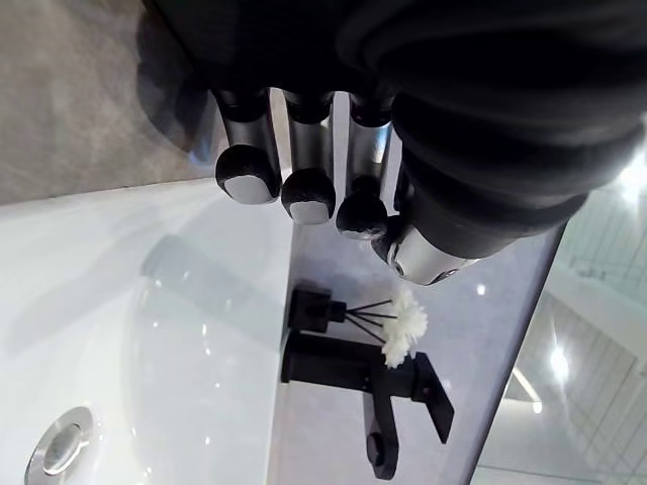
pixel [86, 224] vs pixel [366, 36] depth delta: 70 millimetres.
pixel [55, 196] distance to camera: 81 millimetres.
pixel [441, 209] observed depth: 77 millimetres.
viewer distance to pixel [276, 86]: 93 millimetres.
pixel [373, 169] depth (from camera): 124 millimetres.
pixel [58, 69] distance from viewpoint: 67 millimetres.
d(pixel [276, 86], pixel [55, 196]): 68 millimetres.
